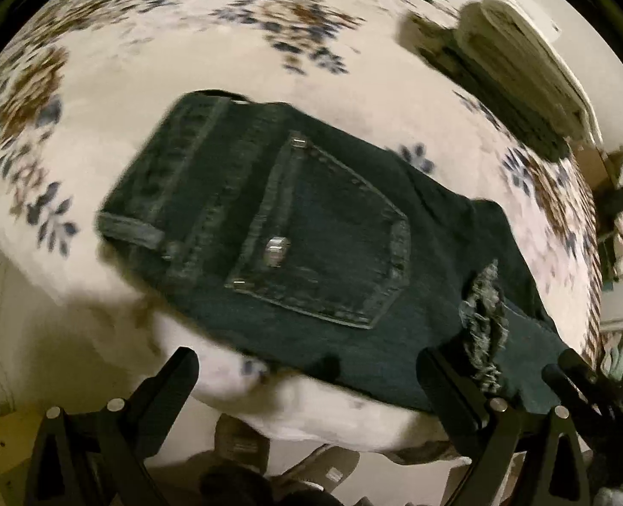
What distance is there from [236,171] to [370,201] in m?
0.100

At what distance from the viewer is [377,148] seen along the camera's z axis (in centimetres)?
20.5

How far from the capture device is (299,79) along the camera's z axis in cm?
21.2

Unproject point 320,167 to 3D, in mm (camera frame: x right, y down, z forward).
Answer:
(7, -64, 189)

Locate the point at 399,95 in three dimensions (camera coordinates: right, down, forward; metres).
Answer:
(0.096, -0.174, 0.241)

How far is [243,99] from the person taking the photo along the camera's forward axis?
0.625 ft

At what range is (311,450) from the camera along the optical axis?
0.544 m

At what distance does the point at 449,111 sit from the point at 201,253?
315 mm

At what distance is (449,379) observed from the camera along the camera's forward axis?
8.0 cm

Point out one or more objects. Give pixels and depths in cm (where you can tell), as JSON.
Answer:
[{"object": "bed", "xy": [142, 58]}, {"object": "pants", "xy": [317, 246], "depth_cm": 17.8}]

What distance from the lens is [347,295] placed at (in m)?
0.178

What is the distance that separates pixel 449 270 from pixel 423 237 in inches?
1.50

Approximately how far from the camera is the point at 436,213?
0.212 meters

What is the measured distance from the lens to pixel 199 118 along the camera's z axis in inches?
6.37

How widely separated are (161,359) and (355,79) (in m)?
0.308

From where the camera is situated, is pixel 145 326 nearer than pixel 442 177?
Yes

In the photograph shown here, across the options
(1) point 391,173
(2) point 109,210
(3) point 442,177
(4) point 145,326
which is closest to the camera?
(2) point 109,210

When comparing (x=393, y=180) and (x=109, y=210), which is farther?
(x=393, y=180)
